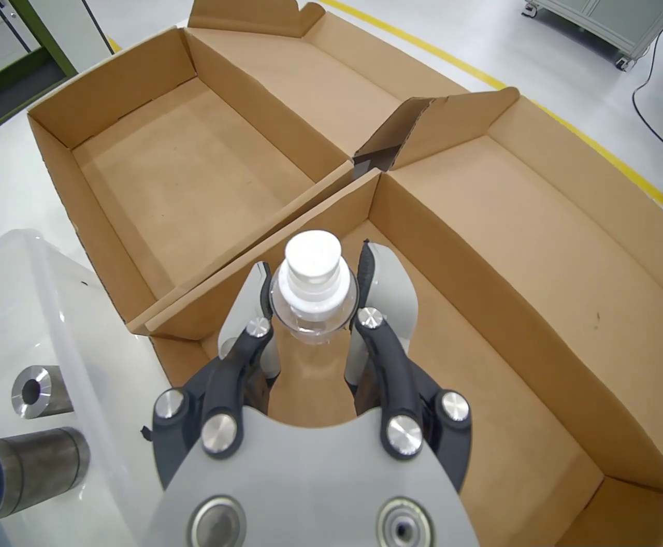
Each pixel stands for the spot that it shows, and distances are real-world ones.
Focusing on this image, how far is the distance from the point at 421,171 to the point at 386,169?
3.6 centimetres

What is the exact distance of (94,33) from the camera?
1.222 meters

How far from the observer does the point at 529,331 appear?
0.564ft

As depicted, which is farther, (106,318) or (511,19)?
(511,19)

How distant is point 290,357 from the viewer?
0.213 meters

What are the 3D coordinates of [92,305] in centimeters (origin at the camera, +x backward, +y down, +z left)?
(-17.6, 3.1, 17.0)

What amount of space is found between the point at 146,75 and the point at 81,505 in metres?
0.466

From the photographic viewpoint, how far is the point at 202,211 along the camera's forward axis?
266mm

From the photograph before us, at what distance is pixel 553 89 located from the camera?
52.25 inches

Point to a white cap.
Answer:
(313,279)

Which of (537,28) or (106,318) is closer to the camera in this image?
(106,318)

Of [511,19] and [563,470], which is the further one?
[511,19]

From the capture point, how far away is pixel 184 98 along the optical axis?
0.332 meters

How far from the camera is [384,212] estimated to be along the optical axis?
9.07 inches

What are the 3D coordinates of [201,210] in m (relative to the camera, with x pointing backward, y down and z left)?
(-0.267, -0.059, 0.131)

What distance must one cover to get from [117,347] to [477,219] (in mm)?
292

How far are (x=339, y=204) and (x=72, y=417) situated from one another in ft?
0.964

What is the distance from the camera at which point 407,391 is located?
6.7 centimetres
